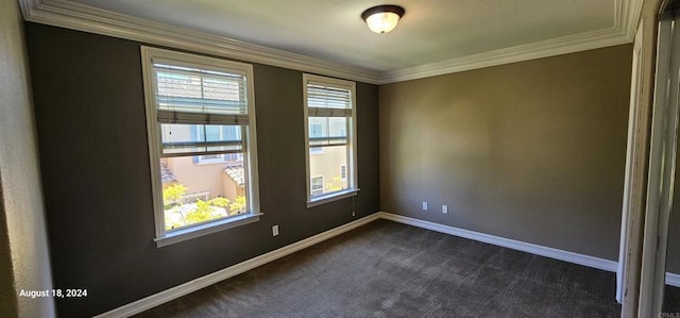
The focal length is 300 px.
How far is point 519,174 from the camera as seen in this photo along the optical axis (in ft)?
11.8

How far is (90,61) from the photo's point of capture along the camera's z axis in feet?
7.41

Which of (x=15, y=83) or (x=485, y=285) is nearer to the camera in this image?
(x=15, y=83)

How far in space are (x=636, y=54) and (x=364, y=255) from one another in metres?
3.09

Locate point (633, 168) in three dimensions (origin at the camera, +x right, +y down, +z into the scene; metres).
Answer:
(2.02, 0.07, 2.03)

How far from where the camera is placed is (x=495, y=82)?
145 inches

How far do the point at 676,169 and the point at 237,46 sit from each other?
3.35 metres

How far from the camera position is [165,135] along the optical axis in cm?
268

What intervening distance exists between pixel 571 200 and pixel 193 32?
4.26 metres

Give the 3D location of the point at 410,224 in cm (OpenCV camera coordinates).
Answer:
(112, 104, 466)

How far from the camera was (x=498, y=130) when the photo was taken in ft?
12.2

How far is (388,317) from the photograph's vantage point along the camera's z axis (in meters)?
2.41

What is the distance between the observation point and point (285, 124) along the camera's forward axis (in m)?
3.59

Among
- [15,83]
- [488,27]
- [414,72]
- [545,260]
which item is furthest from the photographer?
[414,72]

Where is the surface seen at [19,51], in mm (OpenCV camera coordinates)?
(-1759, -589, 1621)

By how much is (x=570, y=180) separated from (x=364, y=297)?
8.52 ft

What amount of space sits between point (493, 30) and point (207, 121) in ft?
9.51

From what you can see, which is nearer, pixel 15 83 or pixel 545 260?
pixel 15 83

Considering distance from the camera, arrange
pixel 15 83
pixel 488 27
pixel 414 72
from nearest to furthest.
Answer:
pixel 15 83 → pixel 488 27 → pixel 414 72

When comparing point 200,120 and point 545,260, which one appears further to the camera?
point 545,260

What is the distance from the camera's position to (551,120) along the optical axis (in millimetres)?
3322

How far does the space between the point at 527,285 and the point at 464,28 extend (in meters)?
2.51

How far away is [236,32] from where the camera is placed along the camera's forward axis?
9.05 feet
